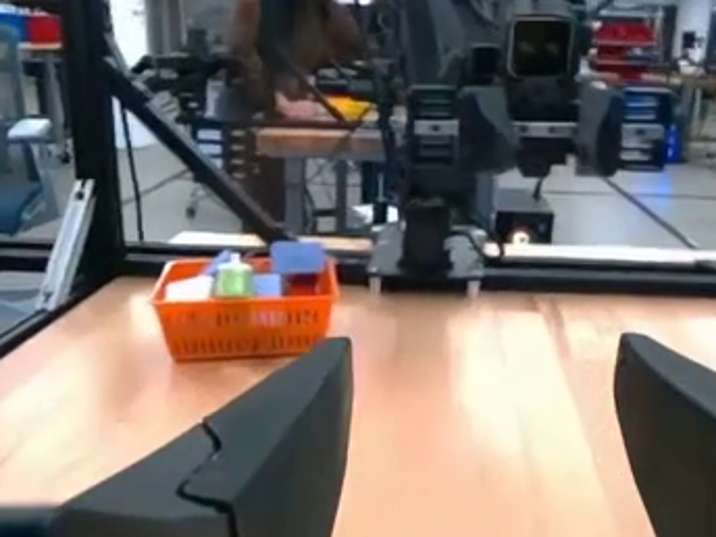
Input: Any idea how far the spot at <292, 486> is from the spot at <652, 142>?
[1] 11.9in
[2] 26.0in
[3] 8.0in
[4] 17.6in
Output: 4
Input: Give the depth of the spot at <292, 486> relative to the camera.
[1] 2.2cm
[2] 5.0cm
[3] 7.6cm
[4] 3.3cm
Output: 3
